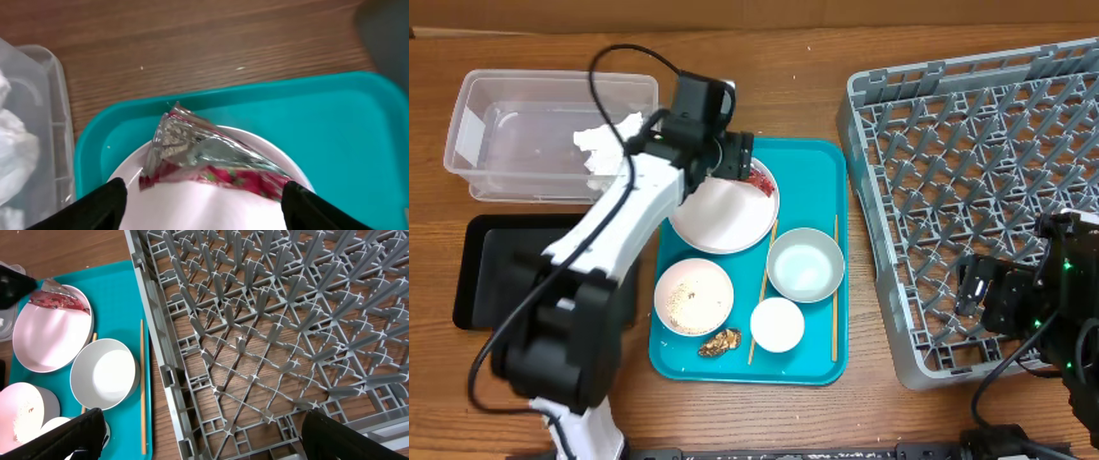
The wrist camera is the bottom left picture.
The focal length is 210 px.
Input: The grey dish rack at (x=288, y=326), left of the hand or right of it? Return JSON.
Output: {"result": "right"}
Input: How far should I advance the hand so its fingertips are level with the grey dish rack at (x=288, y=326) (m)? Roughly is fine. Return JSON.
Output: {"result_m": 0.26}
